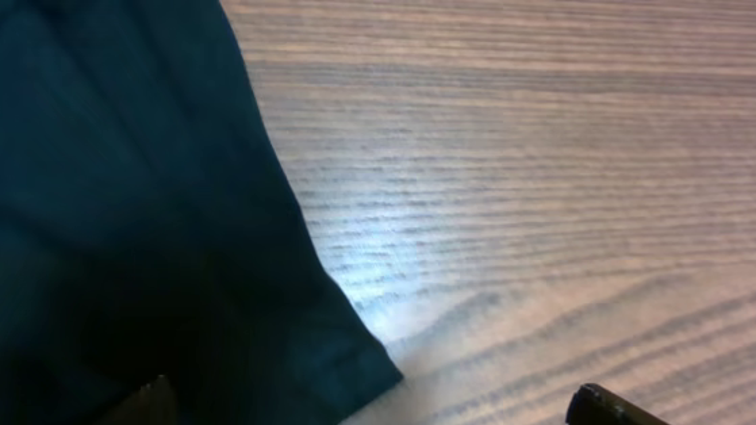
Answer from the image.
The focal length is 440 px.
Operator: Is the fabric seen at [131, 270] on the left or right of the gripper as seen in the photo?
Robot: Left.
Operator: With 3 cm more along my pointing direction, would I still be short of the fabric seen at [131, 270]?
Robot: Yep.
